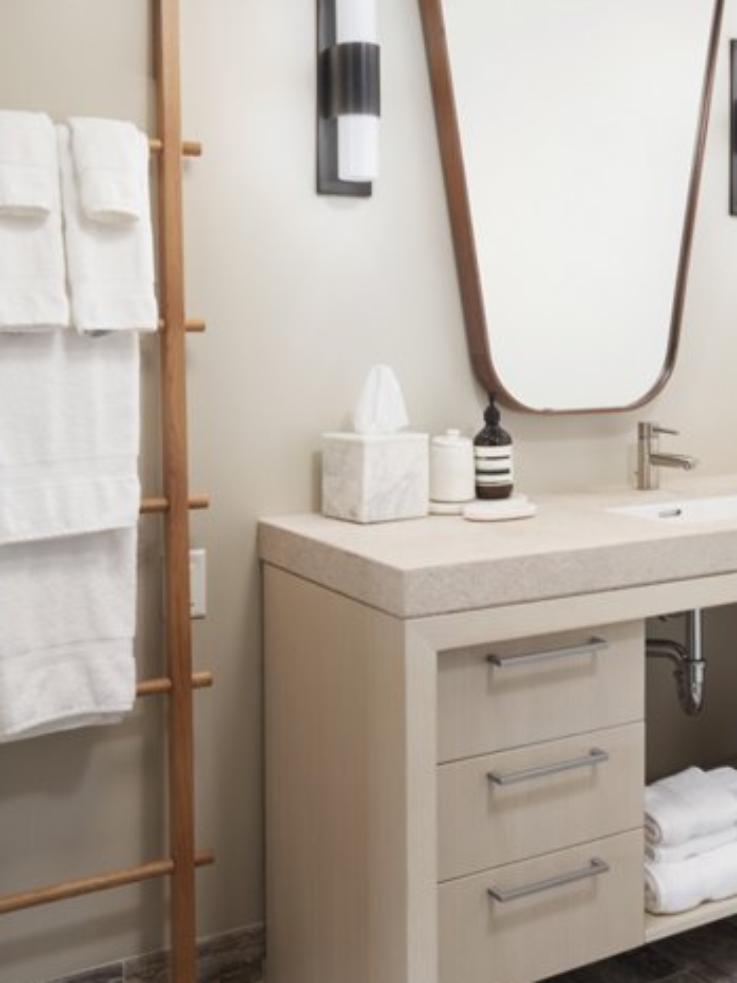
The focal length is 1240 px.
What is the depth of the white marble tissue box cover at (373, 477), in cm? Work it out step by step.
Endpoints: (319, 477), (429, 477)
Real size ≈ 19.5 cm
Size in pixels = 429 - 319 = 110 px
Depth = focal length * real size / size in pixels = 1240 * 19.5 / 110 = 219.8 cm
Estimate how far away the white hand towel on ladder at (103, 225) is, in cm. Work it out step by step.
Endpoints: (103, 118), (114, 333)
Real size ≈ 33.9 cm
Size in pixels = sqrt((114 - 103)^2 + (333 - 118)^2) = 215 px
Depth = focal length * real size / size in pixels = 1240 * 33.9 / 215 = 195.5 cm
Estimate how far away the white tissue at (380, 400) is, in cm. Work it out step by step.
Endpoints: (380, 364), (380, 436)
Real size ≈ 13.1 cm
Size in pixels = 436 - 364 = 72 px
Depth = focal length * real size / size in pixels = 1240 * 13.1 / 72 = 225.6 cm
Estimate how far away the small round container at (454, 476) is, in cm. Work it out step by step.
Endpoints: (452, 429), (452, 512)
Real size ≈ 15.5 cm
Size in pixels = 512 - 429 = 83 px
Depth = focal length * real size / size in pixels = 1240 * 15.5 / 83 = 231.6 cm
